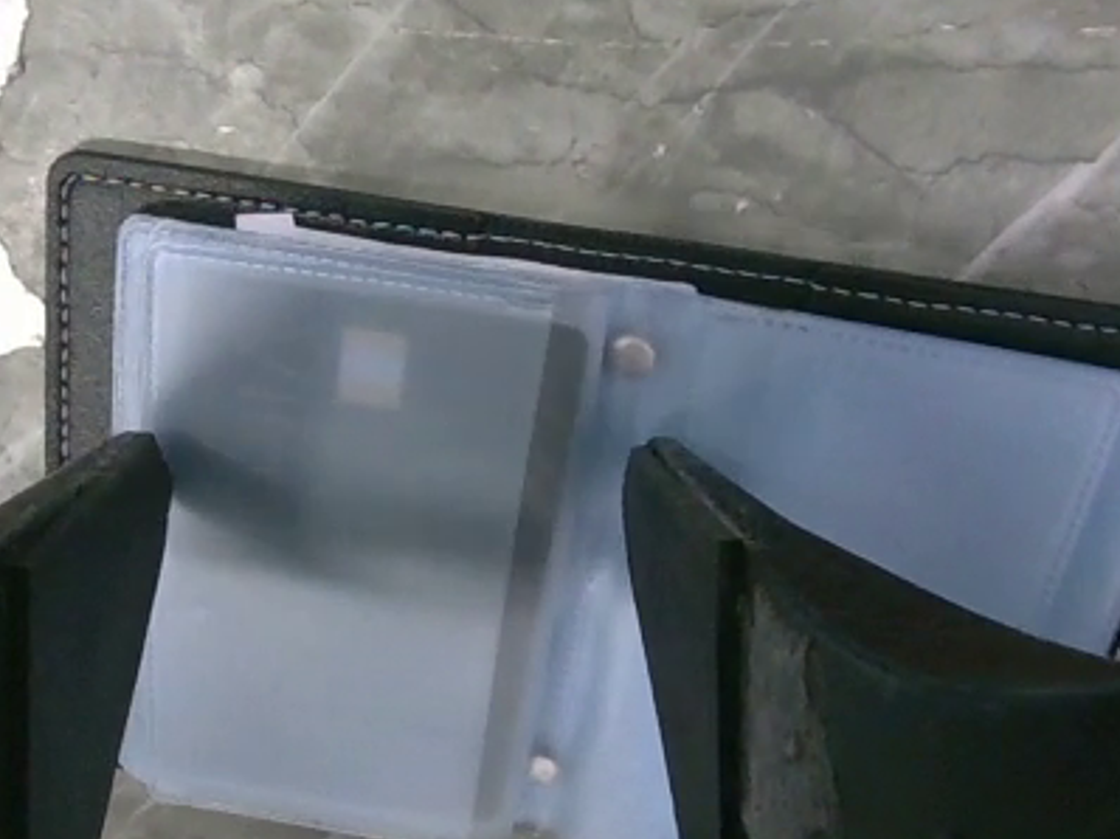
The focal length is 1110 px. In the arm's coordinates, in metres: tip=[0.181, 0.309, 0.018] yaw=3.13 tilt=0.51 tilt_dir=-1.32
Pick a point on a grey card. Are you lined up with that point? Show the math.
Grey card: pixel (364, 474)
Spot straight below the gripper: (414, 449)
Offset right in the picture ≈ -0.006 m
Offset up in the picture ≈ -0.003 m
Picture right, in the arm's axes = (cos(yaw), sin(yaw)) = (cos(3.13), sin(3.13)) = (-1.000, 0.012)
Picture up, in the arm's axes = (-sin(yaw), cos(yaw)) = (-0.012, -1.000)
Move = offset right × picture right + offset up × picture up = -0.006 × (-1.000, 0.012) + (-0.003) × (-0.012, -1.000) = (0.006, 0.003) m
Goal = tip + move = (0.181, 0.309) + (0.006, 0.003) = (0.187, 0.312) m
Distance to move = √(0.006² + 0.003²) = 0.007 m
Lined up (within 0.02 m)? 0.007 < 0.02, so yes
